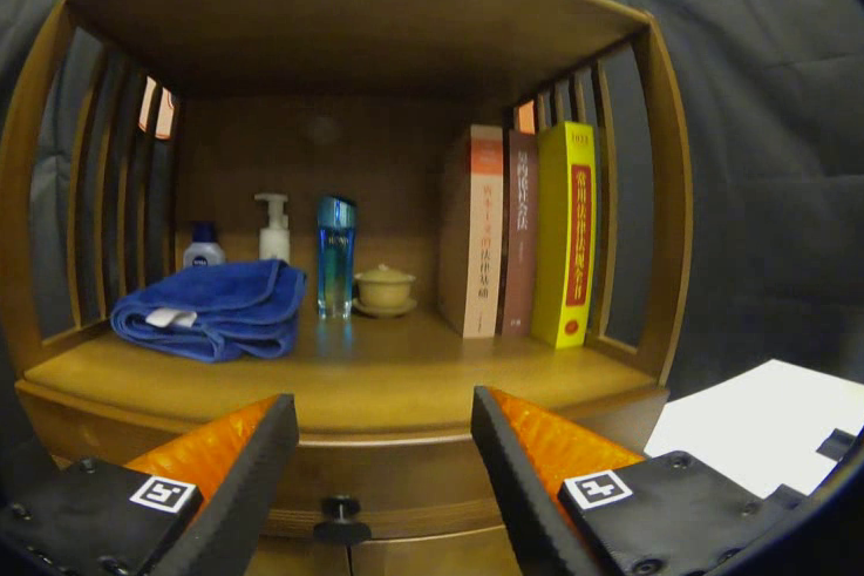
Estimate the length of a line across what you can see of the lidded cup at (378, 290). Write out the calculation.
True span ~ 7.8 cm
Edge pixels: (355, 290), (413, 290)
Span in the image = 413 - 355 = 58 px
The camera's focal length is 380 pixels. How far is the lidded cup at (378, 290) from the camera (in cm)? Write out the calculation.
Depth = focal length * true span / span in the image = 380 * 7.8 / 58 = 51.1 cm
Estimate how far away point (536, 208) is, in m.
0.432
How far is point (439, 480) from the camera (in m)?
0.218
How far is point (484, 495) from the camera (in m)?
0.222
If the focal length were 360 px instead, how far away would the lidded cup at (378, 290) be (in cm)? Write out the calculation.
Depth = focal length * true span / span in the image = 360 * 7.8 / 58 = 48.4 cm
